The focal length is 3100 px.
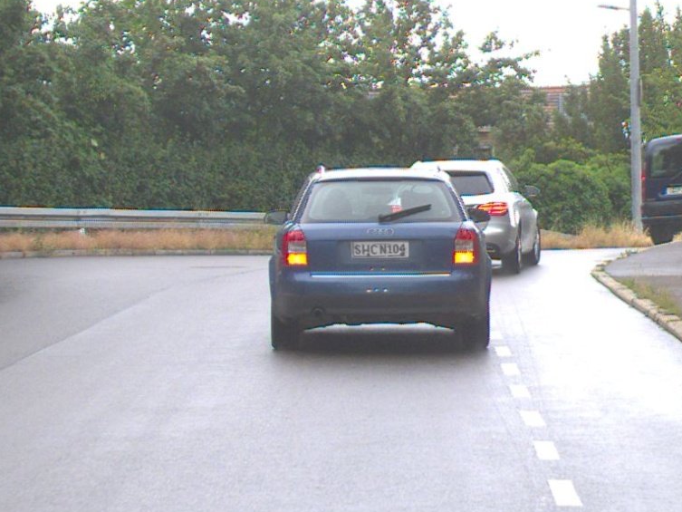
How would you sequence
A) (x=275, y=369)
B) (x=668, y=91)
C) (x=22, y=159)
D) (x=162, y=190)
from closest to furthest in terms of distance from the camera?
(x=275, y=369), (x=22, y=159), (x=162, y=190), (x=668, y=91)

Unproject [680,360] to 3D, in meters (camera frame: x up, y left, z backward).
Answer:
(-0.78, -2.57, -23.50)

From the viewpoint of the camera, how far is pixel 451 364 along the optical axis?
914 inches

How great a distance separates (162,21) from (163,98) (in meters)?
4.59

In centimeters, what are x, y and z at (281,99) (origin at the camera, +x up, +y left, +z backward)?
(308, 119, -6159)

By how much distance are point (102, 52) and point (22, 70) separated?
188 inches

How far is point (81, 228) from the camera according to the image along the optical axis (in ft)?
182

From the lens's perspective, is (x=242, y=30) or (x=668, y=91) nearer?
(x=242, y=30)

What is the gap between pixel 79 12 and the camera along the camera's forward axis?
55032mm

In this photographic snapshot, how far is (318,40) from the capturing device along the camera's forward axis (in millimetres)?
60830

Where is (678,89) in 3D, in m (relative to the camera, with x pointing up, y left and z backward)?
(3.96, -8.08, -73.94)

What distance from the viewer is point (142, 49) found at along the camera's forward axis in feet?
186

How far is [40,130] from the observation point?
5528cm

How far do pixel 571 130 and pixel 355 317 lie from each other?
169ft

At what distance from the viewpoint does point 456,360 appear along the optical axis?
77.0ft

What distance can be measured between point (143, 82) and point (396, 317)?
3409 cm

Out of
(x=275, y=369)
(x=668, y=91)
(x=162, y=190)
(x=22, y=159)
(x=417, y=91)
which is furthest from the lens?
(x=668, y=91)

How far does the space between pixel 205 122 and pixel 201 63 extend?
1312 millimetres

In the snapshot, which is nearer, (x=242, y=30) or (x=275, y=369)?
(x=275, y=369)

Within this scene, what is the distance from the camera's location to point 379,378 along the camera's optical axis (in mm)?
21548

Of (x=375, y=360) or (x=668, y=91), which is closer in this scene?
(x=375, y=360)

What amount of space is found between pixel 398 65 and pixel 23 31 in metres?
8.84

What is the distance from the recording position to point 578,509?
14.1 meters
